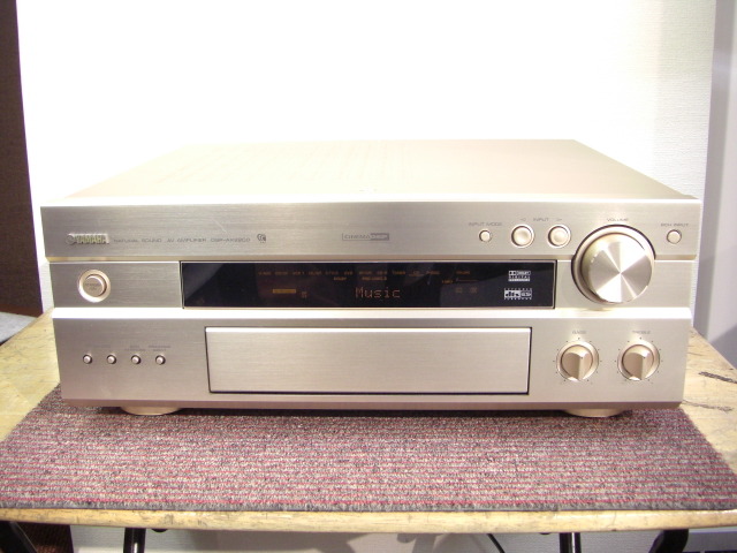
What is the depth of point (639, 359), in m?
0.541
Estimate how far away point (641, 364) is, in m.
0.541
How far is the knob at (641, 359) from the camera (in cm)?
54.7
